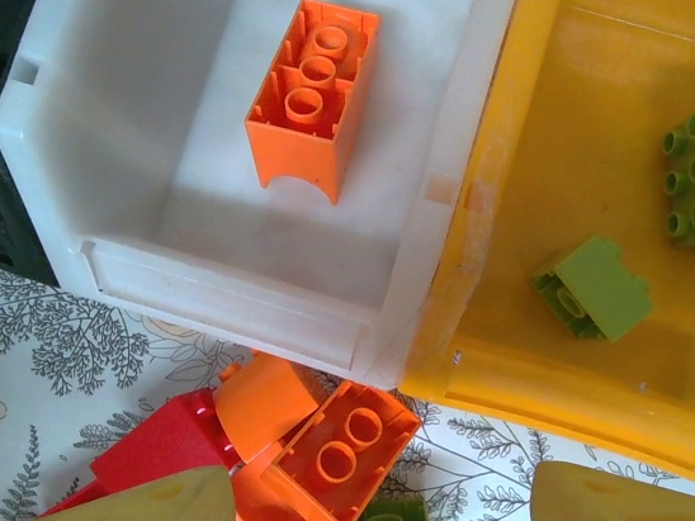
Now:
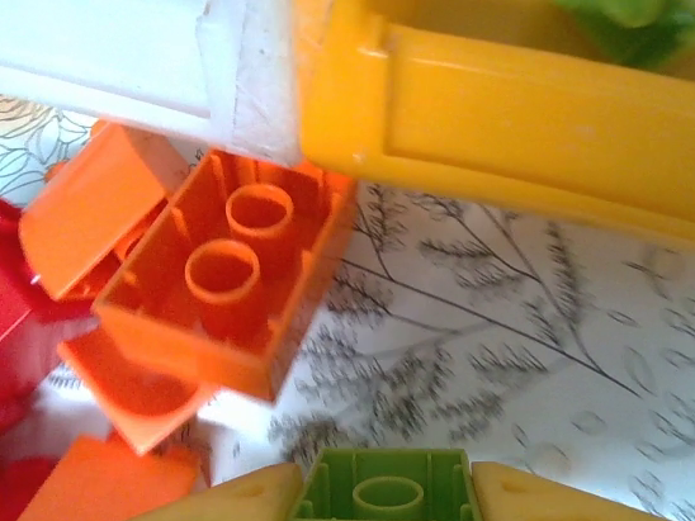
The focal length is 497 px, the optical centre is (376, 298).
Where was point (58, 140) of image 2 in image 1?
[217, 340]
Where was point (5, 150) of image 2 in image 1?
[180, 344]
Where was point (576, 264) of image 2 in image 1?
[543, 437]
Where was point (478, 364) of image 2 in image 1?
[483, 498]
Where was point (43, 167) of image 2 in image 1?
[206, 357]
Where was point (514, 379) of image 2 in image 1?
[505, 508]
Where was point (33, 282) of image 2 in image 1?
[226, 448]
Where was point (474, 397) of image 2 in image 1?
[481, 519]
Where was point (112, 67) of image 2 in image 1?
[296, 340]
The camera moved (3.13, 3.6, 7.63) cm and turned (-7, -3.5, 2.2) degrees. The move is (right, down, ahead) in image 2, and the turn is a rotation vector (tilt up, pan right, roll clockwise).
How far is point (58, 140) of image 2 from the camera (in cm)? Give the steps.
Same point in image 1: (217, 340)
Lens distortion: small
Without the rotation = (217, 340) rotated by (7, 3.5, -2.2) degrees = (251, 284)
Disparity in x = 251 - 58 = 193 px
Pixels from centre = 251 - 376 = -125 px
Depth = (focal length · move right - pixels from centre · move ahead) / disparity = (497 · 3.13 - (-125) · 7.63) / 193 = (1555.61 - (-953.75)) / 193 = 2509.36 / 193 = 13.0 cm
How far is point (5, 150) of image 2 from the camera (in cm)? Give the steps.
Same point in image 1: (180, 344)
Lens distortion: small
Without the rotation = (180, 344) rotated by (7, 3.5, -2.2) degrees = (216, 290)
Disparity in x = 216 - 5 = 211 px
Pixels from centre = 216 - 376 = -160 px
Depth = (focal length · move right - pixels from centre · move ahead) / disparity = (497 · 3.13 - (-160) · 7.63) / 211 = (1555.61 - (-1220.8)) / 211 = 2776.41 / 211 = 13.2 cm
